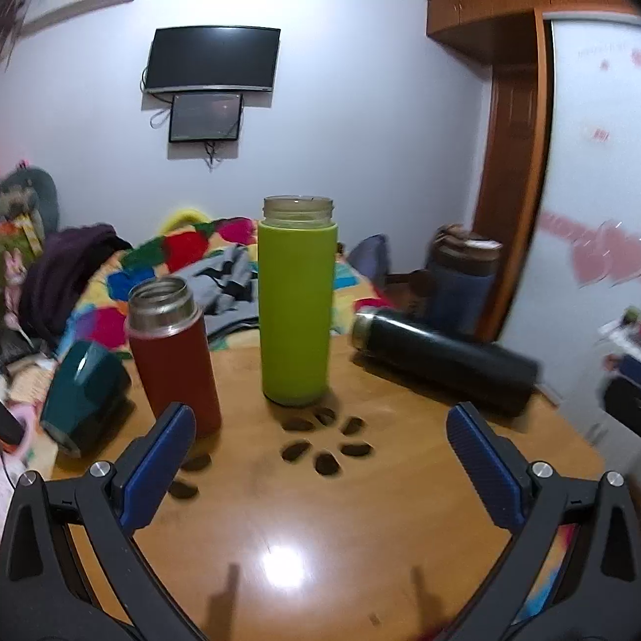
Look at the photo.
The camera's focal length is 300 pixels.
Would the lime-green bottle near (x=298, y=232) go between two walls 10 cm apart?
(a) Yes
(b) No
a

